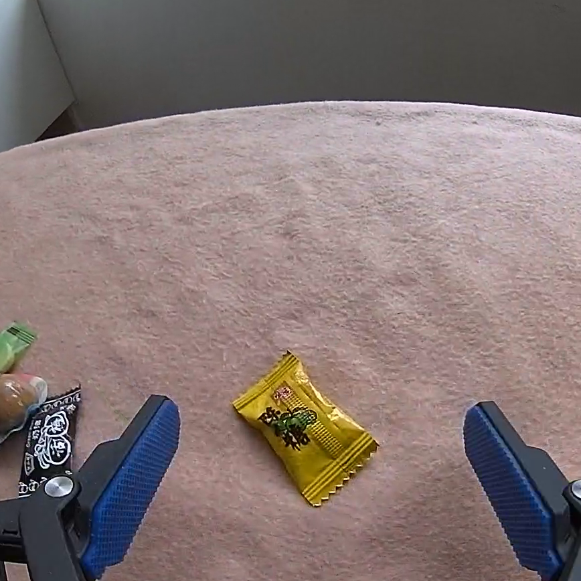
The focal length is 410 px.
check: width of the yellow candy packet < 1 cm? Answer yes or no. Answer: No.
How far into the scene is the pink cloth, counting from the camera? I need it in centimeters. Answer: Approximately 16.6 cm.
In the actual world, the yellow candy packet at pixel <321, 448> is how far from the pink cloth at pixel <436, 258>? I need it in centimeters. Answer: Approximately 9.1 cm.
